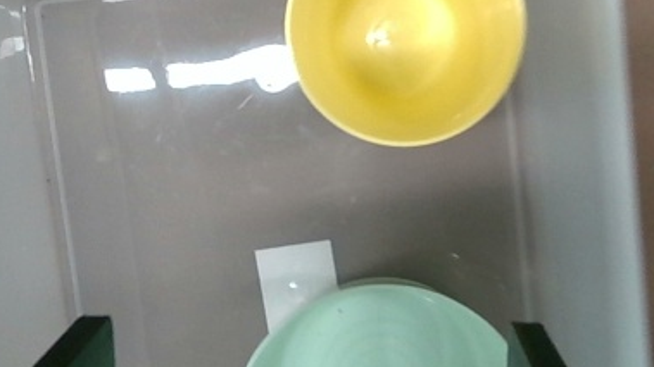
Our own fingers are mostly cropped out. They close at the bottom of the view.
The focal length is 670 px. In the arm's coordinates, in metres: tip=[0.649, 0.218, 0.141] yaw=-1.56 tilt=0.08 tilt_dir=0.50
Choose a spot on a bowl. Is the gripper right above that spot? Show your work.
Bowl: at (406, 14)
Going straight down, the gripper lands at: (346, 237)
Error right in the picture: about 0.028 m
Error up in the picture: about 0.101 m
Picture right, in the arm's axes = (cos(yaw), sin(yaw)) = (cos(-1.56), sin(-1.56)) = (0.011, -1.000)
Picture up, in the arm's axes = (-sin(yaw), cos(yaw)) = (1.000, 0.011)
Move = error right * picture right + error up * picture up = 0.028 * (0.011, -1.000) + 0.101 * (1.000, 0.011) = (0.101, -0.027) m
Target = tip + move = (0.649, 0.218) + (0.101, -0.027) = (0.750, 0.191) m
Length of the move = sqrt(0.101^2 + (-0.027)^2) = 0.105 m
Lined up (within 0.02 m)? 0.105 >= 0.02, so no
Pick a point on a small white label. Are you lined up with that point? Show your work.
Small white label: at (294, 273)
Going straight down, the gripper lands at: (346, 237)
Error right in the picture: about -0.024 m
Error up in the picture: about -0.017 m
Picture right, in the arm's axes = (cos(yaw), sin(yaw)) = (cos(-1.56), sin(-1.56)) = (0.011, -1.000)
Picture up, in the arm's axes = (-sin(yaw), cos(yaw)) = (1.000, 0.011)
Move = error right * picture right + error up * picture up = -0.024 * (0.011, -1.000) + (-0.017) * (1.000, 0.011) = (-0.017, 0.024) m
Target = tip + move = (0.649, 0.218) + (-0.017, 0.024) = (0.632, 0.242) m
Length of the move = sqrt((-0.017)^2 + 0.024^2) = 0.029 m
Lined up (within 0.02 m)? 0.029 >= 0.02, so no
